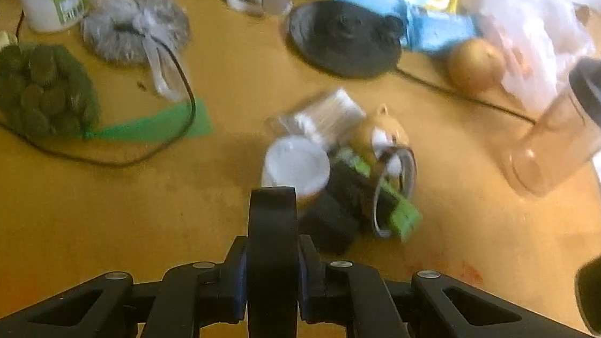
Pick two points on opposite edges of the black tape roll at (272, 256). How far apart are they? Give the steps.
Real size ~ 1.5 cm
Edge pixels: (246, 269), (298, 269)
Size in pixels = 298 - 246 = 52 px
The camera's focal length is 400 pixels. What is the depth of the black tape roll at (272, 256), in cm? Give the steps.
Distance from the camera = focal length * real size / size in pixels = 400 * 1.5 / 52 = 11.5 cm
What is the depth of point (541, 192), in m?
0.402
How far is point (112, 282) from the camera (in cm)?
8.9
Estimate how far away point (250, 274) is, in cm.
11.1
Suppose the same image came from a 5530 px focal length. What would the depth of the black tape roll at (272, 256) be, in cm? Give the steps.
Distance from the camera = focal length * real size / size in pixels = 5530 * 1.5 / 52 = 159.5 cm
